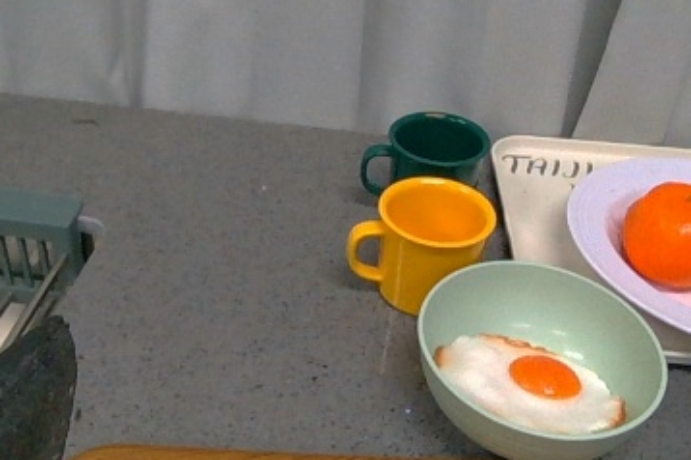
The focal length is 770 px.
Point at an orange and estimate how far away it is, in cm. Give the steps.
Position in the image: (678, 236)
Edges: (679, 182), (679, 288)
Span in pixels = 288 − 182 = 106 px
Physical span ≈ 7.5 cm
Depth = focal length × physical span ÷ span in pixels = 770 × 7.5 ÷ 106 = 54.5 cm
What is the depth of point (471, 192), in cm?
51.1
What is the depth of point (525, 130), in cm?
69.3
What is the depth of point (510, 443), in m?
0.382
